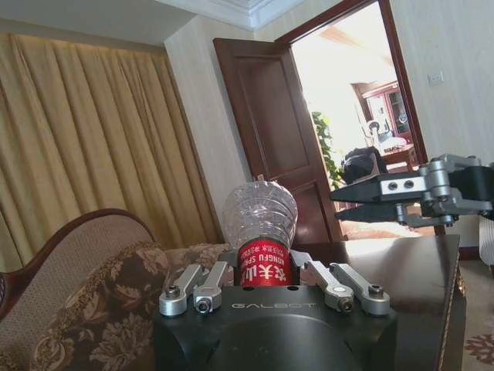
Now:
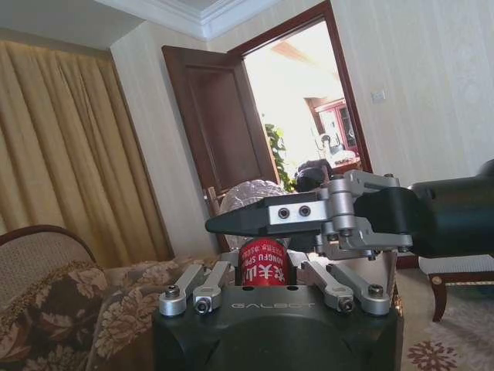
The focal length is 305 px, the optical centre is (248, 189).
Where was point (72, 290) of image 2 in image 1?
[140, 266]
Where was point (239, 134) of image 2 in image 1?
[287, 122]
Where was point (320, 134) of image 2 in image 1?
[368, 120]
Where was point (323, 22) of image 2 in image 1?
[375, 4]
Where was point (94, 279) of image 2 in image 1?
[157, 258]
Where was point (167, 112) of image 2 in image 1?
[218, 102]
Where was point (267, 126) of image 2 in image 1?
[314, 114]
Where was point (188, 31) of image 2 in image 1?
[237, 22]
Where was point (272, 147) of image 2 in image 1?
[319, 135]
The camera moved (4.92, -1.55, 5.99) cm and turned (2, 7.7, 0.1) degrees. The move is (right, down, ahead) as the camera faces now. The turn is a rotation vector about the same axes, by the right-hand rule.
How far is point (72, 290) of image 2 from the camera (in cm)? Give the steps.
In image 1: (140, 266)
Lens distortion: small
Without the rotation = (140, 266) rotated by (-2, -7.7, -0.1) degrees = (90, 283)
Shift in x = 90 - 72 = 18 px
Pixels from centre = 90 - 248 = -158 px
Depth = (focal length * move right - pixels from centre * move ahead) / shift = (305 * 4.92 - (-158) * 5.99) / 18 = (1500.6 - (-946.42)) / 18 = 2447.02 / 18 = 135.9 cm
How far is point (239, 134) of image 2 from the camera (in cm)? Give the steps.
In image 1: (287, 122)
Lens distortion: small
Without the rotation = (287, 122) rotated by (-2, -7.7, -0.1) degrees = (246, 134)
Shift in x = 246 - 239 = 7 px, too small to triangulate
Estimated depth ≈ 247.9 cm
